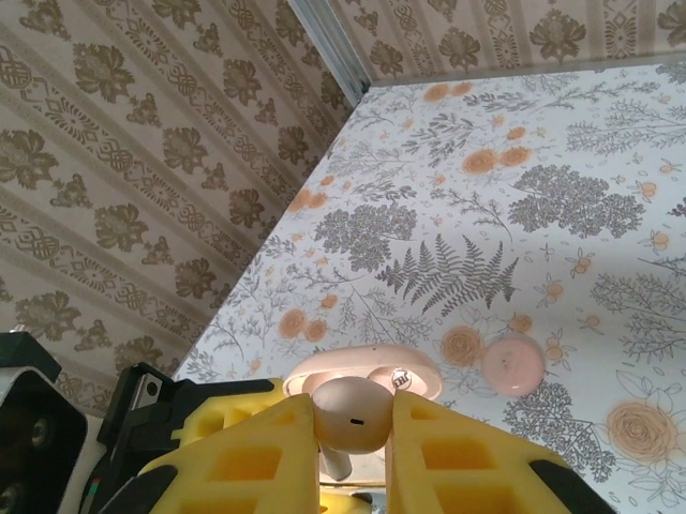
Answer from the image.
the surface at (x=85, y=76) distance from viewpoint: 499 millimetres
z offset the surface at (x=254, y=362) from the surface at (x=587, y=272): 145 millimetres
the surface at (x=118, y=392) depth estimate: 176 millimetres
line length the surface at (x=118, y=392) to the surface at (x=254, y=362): 351 millimetres
